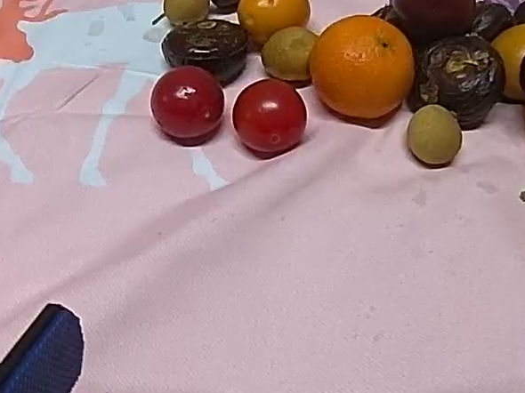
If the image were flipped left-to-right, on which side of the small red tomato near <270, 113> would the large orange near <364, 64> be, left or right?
left
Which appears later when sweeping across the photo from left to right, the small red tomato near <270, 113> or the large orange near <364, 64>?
the large orange
